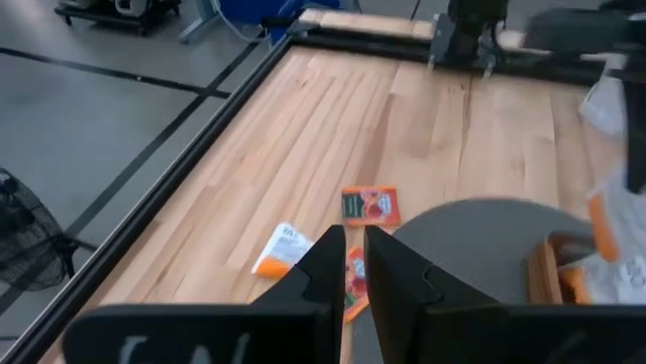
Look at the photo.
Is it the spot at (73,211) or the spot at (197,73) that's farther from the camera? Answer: The spot at (197,73).
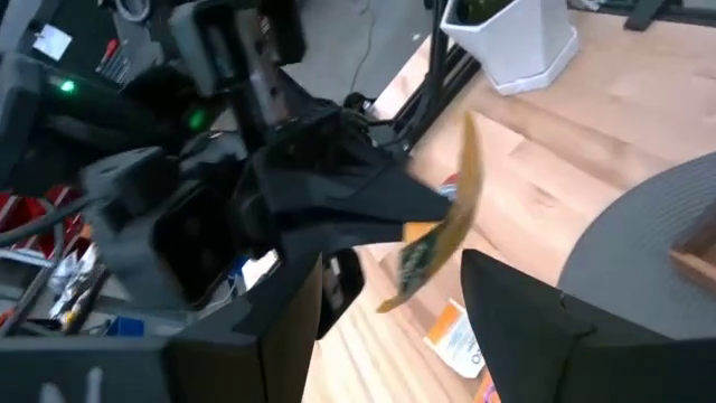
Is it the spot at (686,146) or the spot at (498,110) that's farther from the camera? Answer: The spot at (498,110).
